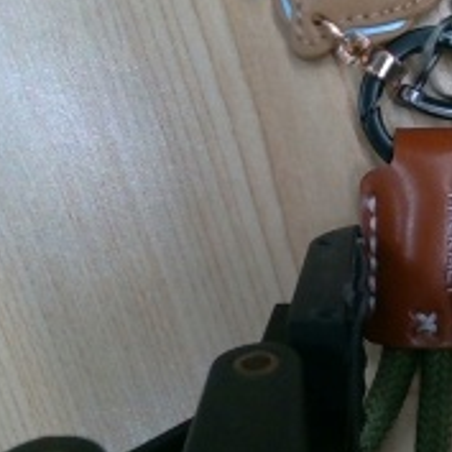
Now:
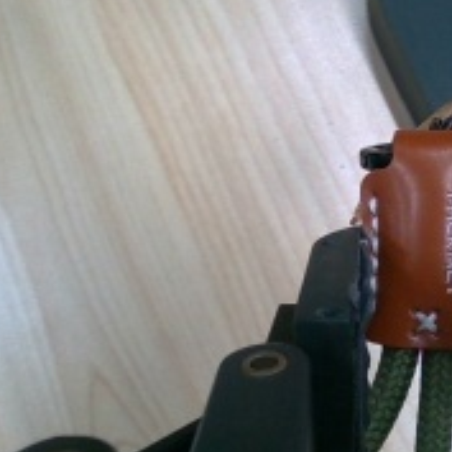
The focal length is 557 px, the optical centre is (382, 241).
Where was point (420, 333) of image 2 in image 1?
moved
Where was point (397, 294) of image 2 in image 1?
moved
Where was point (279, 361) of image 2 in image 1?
on the gripper
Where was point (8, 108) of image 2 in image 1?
out of view
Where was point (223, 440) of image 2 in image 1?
on the gripper
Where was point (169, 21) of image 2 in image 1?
out of view
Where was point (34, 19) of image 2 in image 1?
out of view
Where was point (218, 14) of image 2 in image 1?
out of view
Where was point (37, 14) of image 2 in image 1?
out of view
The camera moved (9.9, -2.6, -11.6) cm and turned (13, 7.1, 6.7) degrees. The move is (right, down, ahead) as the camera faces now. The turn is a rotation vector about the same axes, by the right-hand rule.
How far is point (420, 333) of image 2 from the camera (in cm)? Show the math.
In image 1: it moved, so can't triangulate
Depth ≈ 9.1 cm
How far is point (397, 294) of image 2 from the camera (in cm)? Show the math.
In image 1: it moved, so can't triangulate
Depth ≈ 9.1 cm
